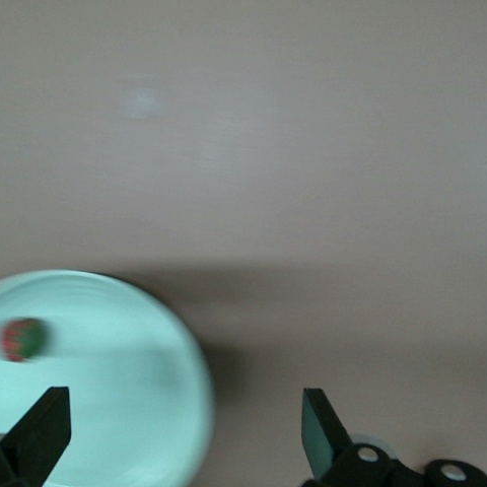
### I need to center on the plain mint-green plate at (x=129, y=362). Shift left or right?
Left

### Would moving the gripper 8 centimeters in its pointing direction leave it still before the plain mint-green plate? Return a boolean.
True

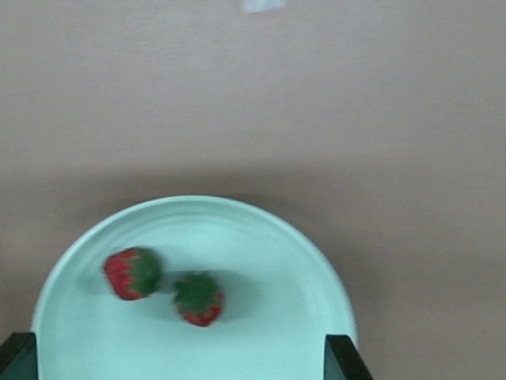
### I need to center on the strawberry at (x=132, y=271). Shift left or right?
Left

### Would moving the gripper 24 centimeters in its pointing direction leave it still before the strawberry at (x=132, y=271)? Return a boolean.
False

